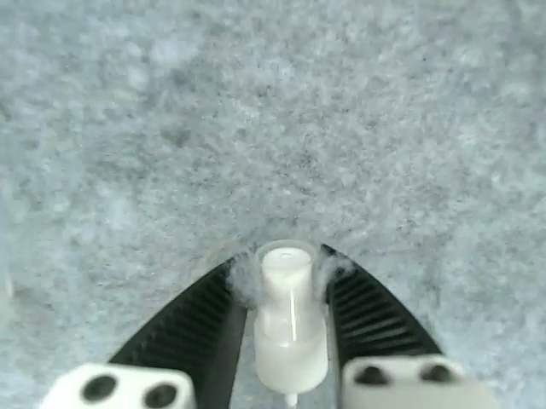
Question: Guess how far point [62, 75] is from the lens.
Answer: 4.6 inches

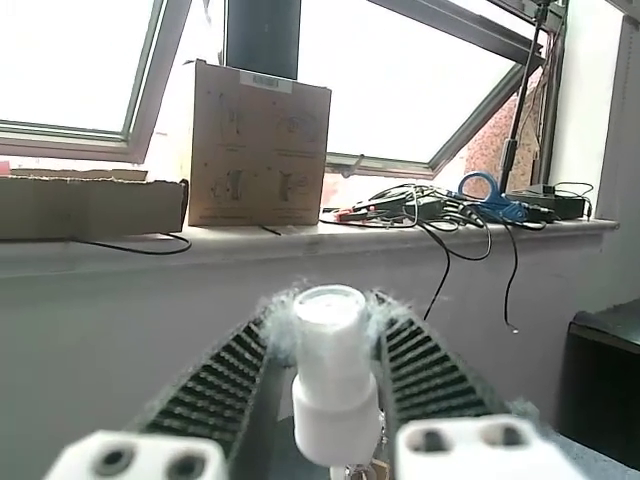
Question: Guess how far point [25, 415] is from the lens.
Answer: 16.3 inches

